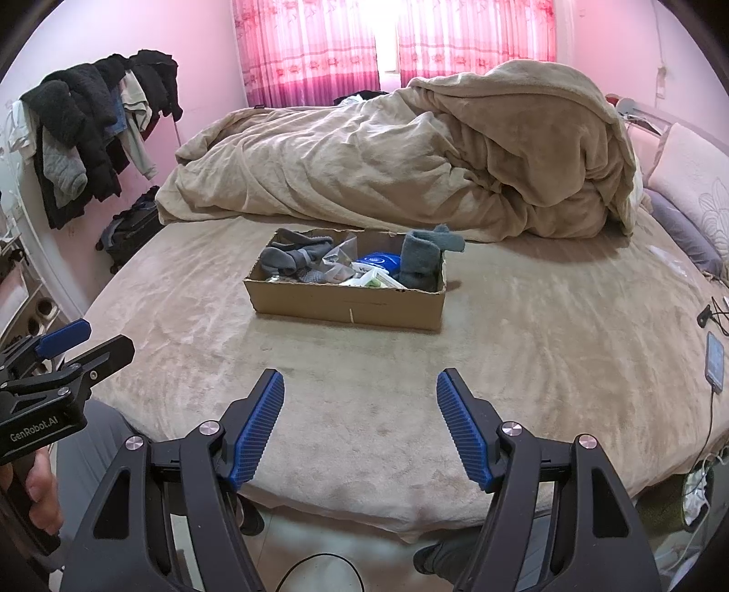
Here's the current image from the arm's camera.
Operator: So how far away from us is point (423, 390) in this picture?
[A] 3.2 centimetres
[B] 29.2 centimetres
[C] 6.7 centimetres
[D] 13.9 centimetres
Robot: [B] 29.2 centimetres
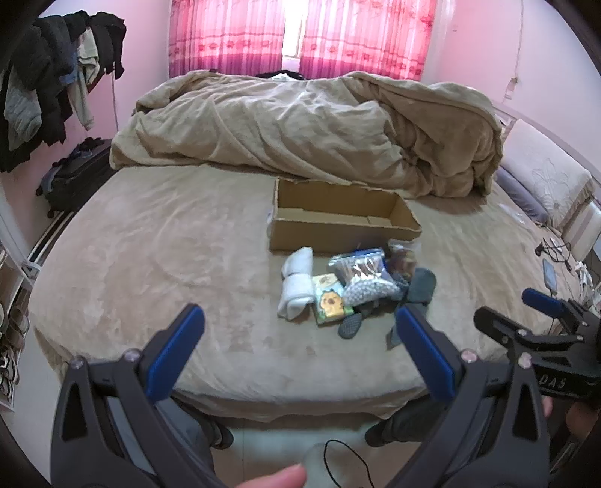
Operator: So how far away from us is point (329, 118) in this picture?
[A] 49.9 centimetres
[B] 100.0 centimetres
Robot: [A] 49.9 centimetres
